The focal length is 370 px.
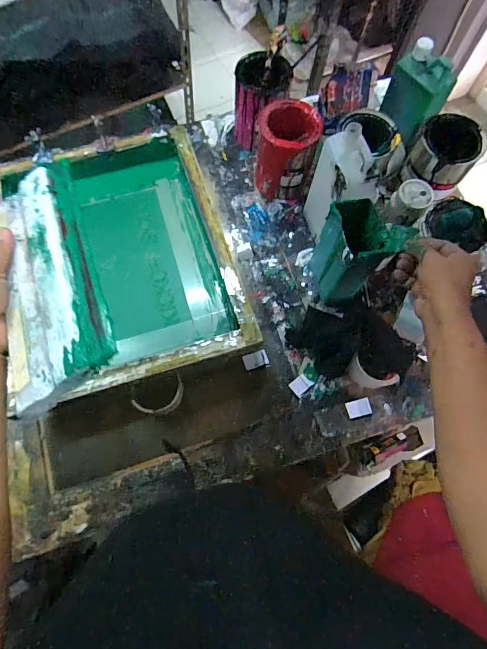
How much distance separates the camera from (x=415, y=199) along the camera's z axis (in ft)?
2.167

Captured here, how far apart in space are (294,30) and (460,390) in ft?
6.075

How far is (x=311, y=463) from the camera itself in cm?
62.2

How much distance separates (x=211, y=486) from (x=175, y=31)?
1476mm

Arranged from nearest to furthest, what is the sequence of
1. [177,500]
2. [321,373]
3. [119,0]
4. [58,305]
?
[58,305]
[177,500]
[321,373]
[119,0]

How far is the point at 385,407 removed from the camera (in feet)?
2.118

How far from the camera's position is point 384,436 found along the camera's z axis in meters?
0.642

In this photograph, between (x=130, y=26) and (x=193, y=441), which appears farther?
(x=130, y=26)

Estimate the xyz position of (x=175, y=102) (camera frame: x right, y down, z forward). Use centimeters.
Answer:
(-32.1, -104.8, 176.7)

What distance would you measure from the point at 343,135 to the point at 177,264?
13.91 inches

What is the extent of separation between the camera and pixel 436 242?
1.610 feet

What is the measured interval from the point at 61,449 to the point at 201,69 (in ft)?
7.643

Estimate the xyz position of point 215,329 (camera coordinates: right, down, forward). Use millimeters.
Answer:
(-48, 9, 649)

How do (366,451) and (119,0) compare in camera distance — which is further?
(119,0)

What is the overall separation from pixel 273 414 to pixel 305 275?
0.879 feet

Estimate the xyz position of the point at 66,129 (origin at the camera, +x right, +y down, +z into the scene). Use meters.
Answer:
(-0.659, -0.726, 1.390)

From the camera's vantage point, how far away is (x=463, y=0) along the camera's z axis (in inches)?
63.77

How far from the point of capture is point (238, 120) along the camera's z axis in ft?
2.552

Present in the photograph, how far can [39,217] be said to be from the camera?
0.402 metres

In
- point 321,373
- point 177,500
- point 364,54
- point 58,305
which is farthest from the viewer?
point 364,54

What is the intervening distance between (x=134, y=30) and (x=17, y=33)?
1.210ft

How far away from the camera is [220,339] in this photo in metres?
0.604

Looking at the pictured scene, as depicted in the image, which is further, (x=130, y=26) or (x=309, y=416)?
(x=130, y=26)
